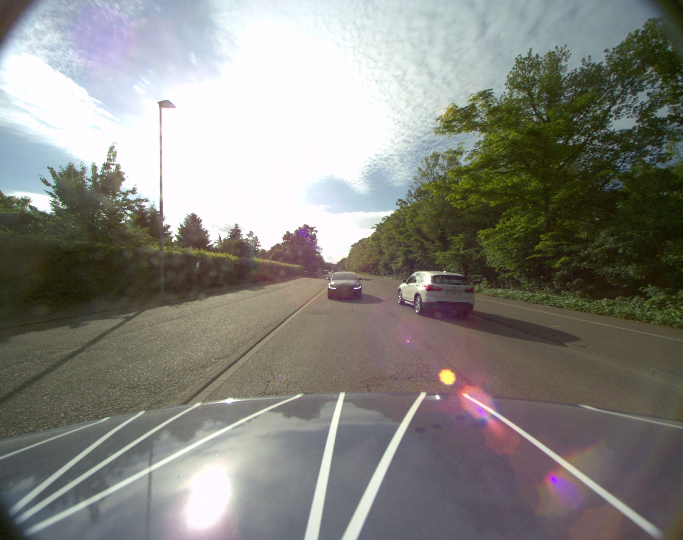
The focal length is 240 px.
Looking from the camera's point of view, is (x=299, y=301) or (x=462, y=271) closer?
(x=299, y=301)

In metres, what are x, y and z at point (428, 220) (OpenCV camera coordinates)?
(8.40, -5.12, 23.43)

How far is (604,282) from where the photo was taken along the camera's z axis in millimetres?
9801

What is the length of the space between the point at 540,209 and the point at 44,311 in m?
19.7

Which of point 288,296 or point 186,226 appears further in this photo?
point 186,226

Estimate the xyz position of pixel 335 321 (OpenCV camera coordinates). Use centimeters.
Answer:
(-26, 158, 774)

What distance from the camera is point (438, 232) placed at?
28236 millimetres

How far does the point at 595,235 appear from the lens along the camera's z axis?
970 centimetres

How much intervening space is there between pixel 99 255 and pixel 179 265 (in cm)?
393

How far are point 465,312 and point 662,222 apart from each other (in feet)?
29.1

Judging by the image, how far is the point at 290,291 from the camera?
17.7 m

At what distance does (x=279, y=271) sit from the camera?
107 ft

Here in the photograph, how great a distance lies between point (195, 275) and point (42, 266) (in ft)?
23.6

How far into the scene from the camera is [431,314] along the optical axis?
7.33m

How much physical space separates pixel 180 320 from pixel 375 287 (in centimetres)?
1802

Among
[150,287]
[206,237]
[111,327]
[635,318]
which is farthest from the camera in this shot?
[206,237]

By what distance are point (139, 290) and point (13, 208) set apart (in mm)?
11812

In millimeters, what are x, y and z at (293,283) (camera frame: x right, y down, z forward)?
(-5264, 1191, 25866)

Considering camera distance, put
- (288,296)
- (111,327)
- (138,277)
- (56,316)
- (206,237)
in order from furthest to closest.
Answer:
(206,237) > (288,296) > (138,277) > (56,316) > (111,327)

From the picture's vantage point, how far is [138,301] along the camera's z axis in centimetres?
980

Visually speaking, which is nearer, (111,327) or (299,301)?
(111,327)

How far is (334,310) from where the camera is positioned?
32.4ft

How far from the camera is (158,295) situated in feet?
37.3
